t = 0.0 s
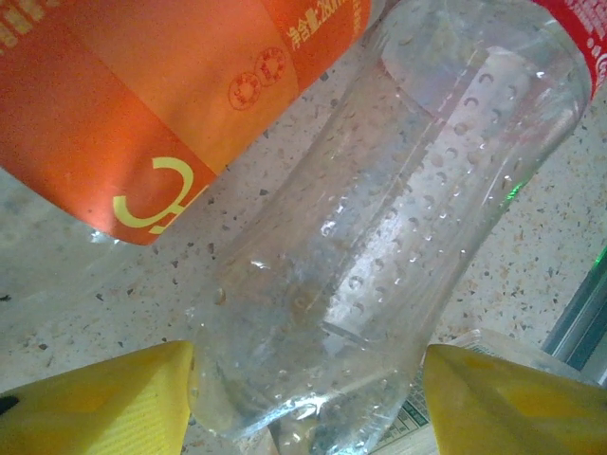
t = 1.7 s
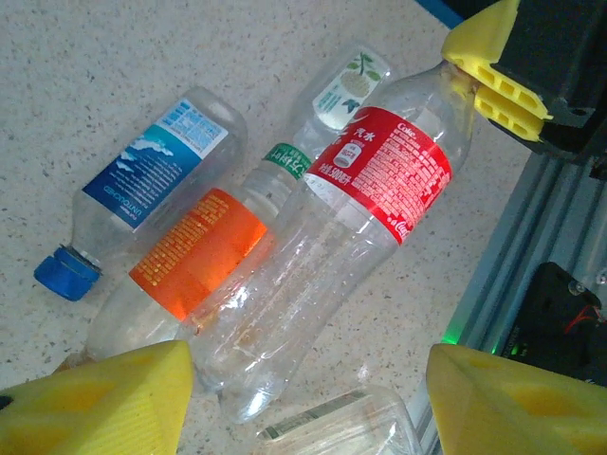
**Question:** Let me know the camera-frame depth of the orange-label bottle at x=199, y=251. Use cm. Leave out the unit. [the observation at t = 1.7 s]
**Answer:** 21.7

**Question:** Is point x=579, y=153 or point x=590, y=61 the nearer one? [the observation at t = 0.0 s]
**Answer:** point x=590, y=61

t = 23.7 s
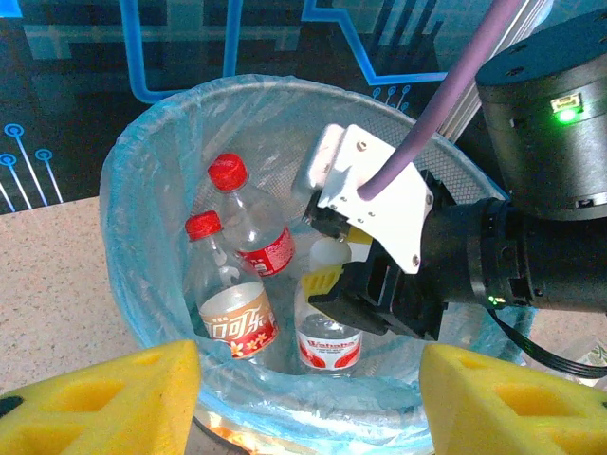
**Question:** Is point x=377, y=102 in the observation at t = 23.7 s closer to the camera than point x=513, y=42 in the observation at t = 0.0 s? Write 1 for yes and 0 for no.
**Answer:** 0

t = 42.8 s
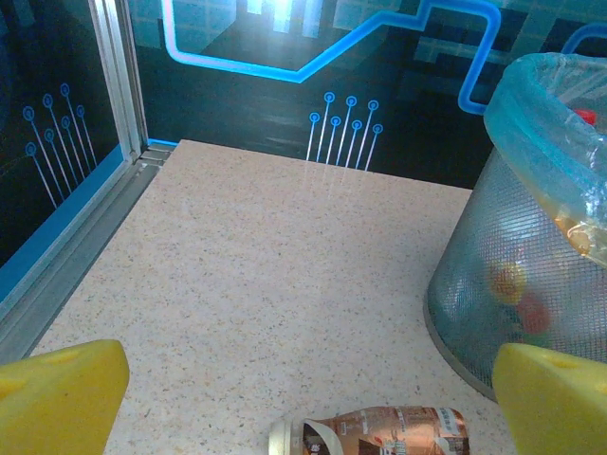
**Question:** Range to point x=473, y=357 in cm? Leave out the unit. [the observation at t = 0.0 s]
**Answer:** 8.0

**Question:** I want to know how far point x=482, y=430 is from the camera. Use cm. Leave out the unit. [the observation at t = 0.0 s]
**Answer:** 6.4

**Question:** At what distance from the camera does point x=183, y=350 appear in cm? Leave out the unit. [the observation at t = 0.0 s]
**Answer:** 8.5

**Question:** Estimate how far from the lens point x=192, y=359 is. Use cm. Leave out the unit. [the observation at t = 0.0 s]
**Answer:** 9.1

